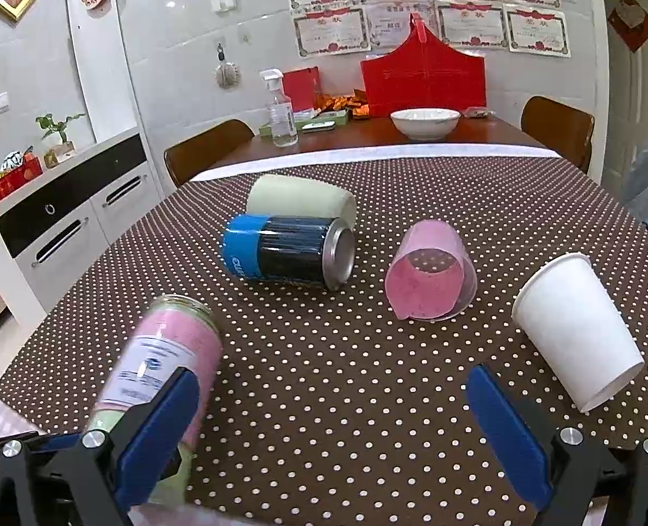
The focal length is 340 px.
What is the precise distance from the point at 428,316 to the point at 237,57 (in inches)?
53.07

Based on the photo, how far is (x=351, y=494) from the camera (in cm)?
15.0

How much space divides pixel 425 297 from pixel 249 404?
0.15 m

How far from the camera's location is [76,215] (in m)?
1.05

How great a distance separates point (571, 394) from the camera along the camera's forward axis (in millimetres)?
159

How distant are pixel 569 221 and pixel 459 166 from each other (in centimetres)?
23.9

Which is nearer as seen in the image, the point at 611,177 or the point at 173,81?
the point at 173,81

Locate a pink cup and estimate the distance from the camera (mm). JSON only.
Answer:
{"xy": [431, 277], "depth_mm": 251}

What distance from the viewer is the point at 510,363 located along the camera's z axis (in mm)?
201

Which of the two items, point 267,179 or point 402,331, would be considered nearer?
point 402,331

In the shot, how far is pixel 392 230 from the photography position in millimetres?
381

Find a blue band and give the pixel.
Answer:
[245, 244]

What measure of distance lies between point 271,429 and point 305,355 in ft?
0.22

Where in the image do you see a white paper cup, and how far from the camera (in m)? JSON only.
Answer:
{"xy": [578, 329], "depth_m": 0.157}

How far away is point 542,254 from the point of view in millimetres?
297

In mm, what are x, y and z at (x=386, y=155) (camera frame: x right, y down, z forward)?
(119, -209, 620)

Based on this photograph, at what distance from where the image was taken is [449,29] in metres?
0.97

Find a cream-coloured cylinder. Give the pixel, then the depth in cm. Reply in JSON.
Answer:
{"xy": [300, 195], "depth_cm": 34.1}

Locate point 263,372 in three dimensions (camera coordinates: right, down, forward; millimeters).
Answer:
(-45, 81, 238)

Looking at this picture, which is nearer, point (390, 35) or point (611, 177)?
point (390, 35)

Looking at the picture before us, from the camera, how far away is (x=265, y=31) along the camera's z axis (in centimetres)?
108.9
